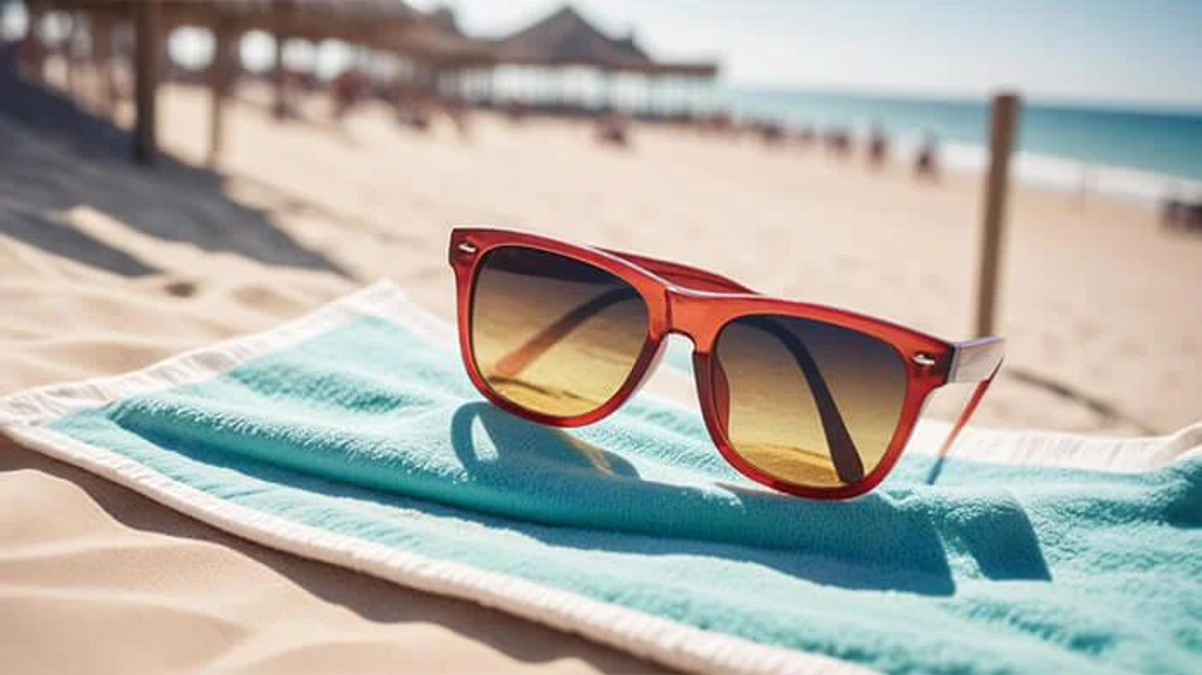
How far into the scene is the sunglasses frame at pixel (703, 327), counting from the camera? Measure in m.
About 0.329 m
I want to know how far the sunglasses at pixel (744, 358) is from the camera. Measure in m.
About 0.327 m
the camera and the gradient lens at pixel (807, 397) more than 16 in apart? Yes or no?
No
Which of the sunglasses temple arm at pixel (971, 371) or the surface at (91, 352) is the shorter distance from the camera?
The sunglasses temple arm at pixel (971, 371)
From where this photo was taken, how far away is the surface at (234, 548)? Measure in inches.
About 11.8 in
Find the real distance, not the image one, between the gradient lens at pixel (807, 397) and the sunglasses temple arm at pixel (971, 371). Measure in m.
About 0.044 m
